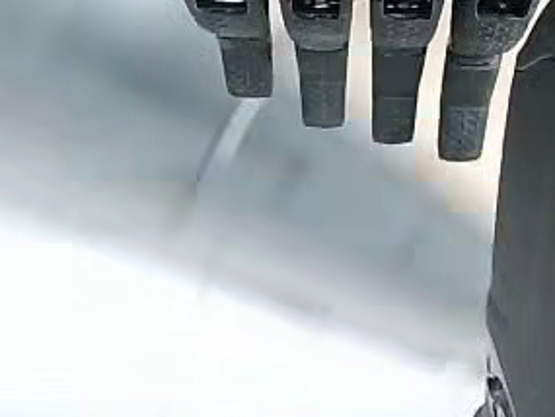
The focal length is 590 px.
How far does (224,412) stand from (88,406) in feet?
0.52

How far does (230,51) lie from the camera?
136 millimetres

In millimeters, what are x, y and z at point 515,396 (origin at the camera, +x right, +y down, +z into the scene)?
(38, 30, 94)

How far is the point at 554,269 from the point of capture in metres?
0.08

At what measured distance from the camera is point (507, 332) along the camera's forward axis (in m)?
0.09

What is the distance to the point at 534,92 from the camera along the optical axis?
3.04 inches

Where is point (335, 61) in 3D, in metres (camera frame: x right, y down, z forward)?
(0.014, -0.036, 0.141)

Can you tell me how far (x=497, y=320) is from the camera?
3.82 inches

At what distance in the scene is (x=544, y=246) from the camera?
78 mm

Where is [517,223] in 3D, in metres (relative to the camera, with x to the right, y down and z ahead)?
(0.036, 0.002, 0.086)

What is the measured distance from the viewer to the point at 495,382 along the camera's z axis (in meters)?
0.10

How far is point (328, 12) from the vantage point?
109 mm

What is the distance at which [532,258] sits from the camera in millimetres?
82
